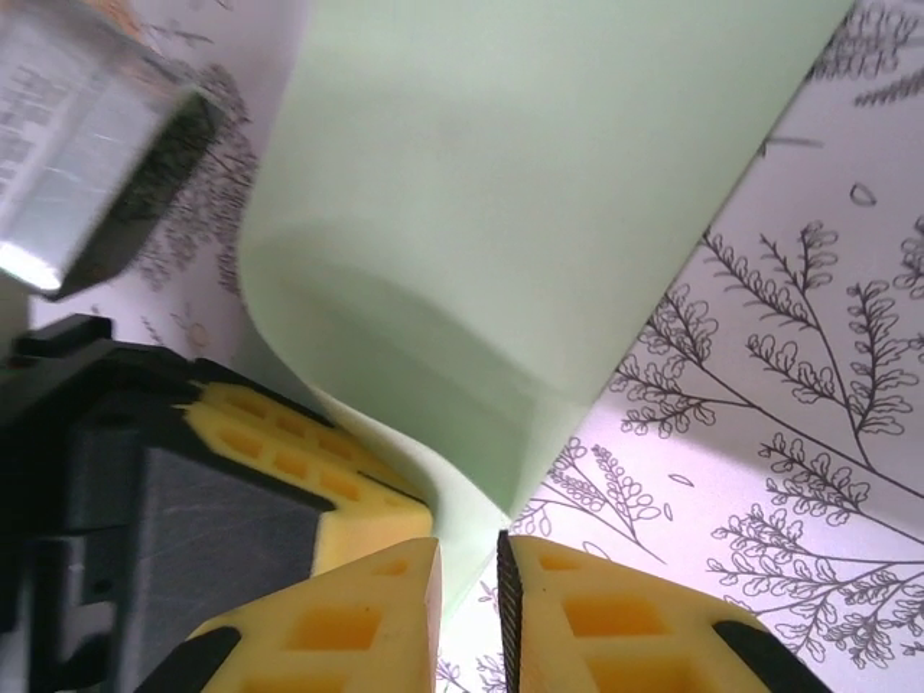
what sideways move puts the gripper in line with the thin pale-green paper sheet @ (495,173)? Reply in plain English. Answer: To be in line with the thin pale-green paper sheet @ (495,173), the fingertips should slide 0.5 centimeters to the right.
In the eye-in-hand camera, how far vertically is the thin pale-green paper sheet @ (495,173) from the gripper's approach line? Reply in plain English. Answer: In the gripper frame, the vertical correction needed to align with the thin pale-green paper sheet @ (495,173) is 5.4 centimeters up.
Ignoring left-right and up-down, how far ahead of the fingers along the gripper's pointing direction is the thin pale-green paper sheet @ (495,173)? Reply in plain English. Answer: The along-axis distance from the fingertips to the thin pale-green paper sheet @ (495,173) works out to 5.3 centimeters.
